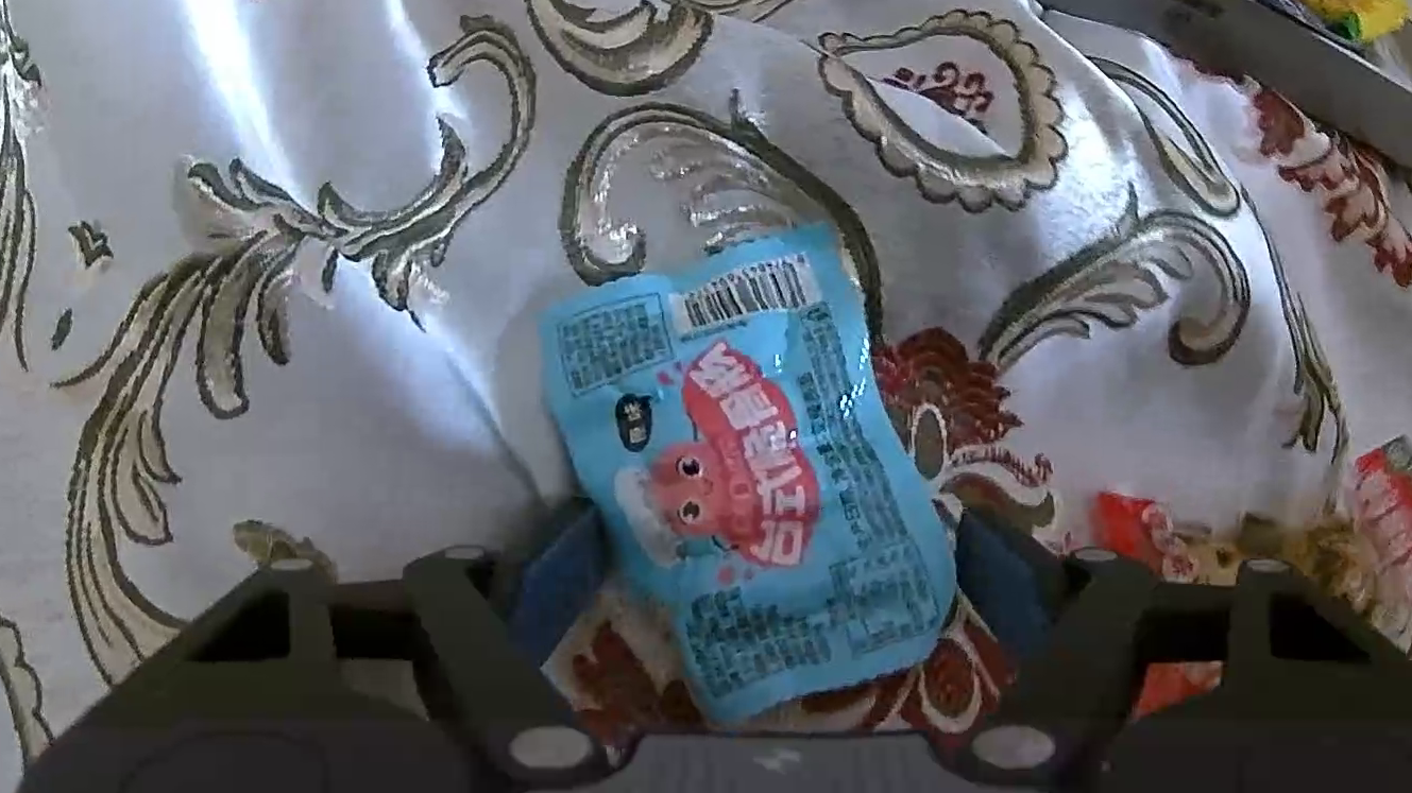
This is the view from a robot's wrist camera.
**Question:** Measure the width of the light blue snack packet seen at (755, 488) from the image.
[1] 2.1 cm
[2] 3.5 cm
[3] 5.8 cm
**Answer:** 3

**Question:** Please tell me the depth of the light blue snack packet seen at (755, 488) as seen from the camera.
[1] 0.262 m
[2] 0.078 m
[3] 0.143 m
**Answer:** 3

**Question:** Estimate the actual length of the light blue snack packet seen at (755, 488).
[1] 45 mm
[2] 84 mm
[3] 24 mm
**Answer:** 2

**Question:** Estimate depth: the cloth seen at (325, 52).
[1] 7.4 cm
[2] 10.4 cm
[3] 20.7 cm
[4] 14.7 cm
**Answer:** 4

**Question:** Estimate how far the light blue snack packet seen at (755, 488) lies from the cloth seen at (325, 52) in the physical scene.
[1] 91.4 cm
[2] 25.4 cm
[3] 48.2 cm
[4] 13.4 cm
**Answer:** 4

